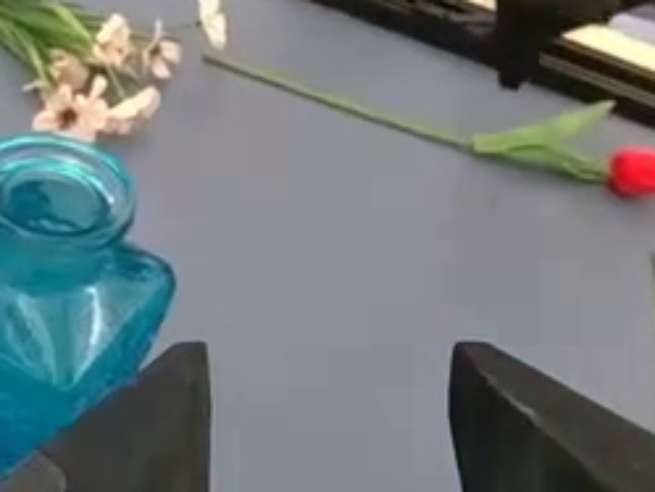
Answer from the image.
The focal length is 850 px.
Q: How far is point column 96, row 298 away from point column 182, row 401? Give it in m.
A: Best guess: 0.16m.
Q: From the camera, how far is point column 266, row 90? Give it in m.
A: It's roughly 0.56m from the lens.
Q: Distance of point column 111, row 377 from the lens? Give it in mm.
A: Point column 111, row 377 sits about 245mm away.
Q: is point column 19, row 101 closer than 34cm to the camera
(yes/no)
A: No.
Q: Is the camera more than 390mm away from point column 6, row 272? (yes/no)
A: No.
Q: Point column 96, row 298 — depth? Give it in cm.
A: The camera is 24cm from point column 96, row 298.
